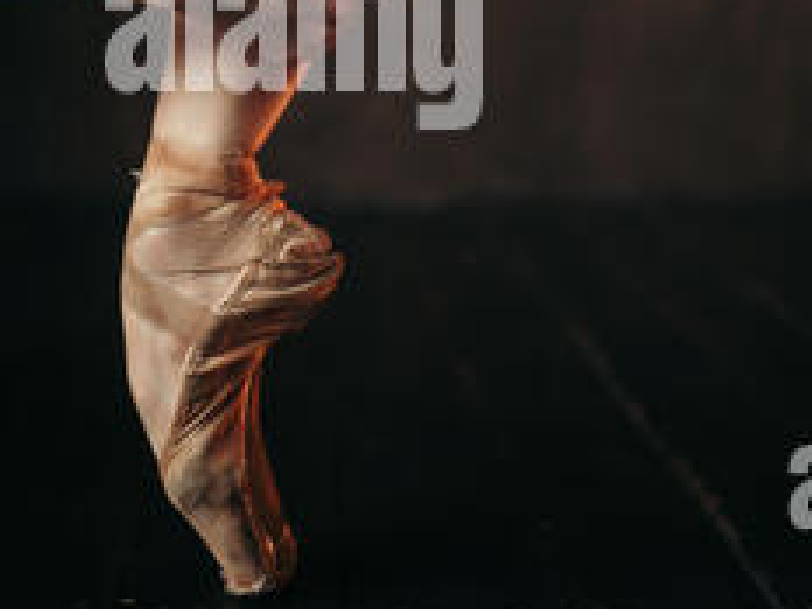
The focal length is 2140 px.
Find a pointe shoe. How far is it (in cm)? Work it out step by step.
Position in the image: (222, 344)
Edges: (211, 166), (236, 593)
Apparent span = √((236 − 211)² + (593 − 166)²) = 428 px
Actual span ≈ 23.0 cm
Distance from the camera = focal length × actual span ÷ apparent span = 2140 × 23.0 ÷ 428 = 115.0 cm
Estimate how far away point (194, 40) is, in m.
1.128
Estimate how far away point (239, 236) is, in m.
1.145
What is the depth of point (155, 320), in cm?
116.1
